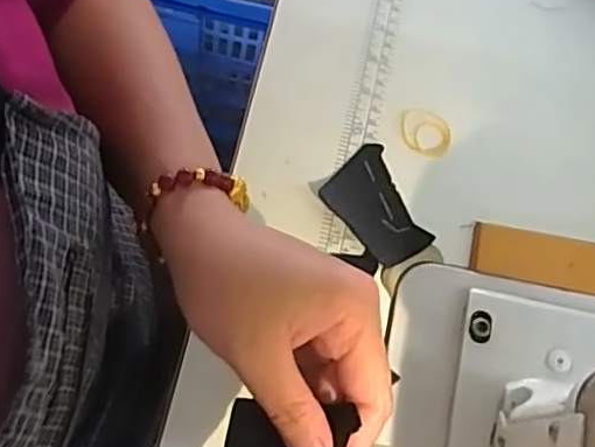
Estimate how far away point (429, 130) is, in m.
0.42
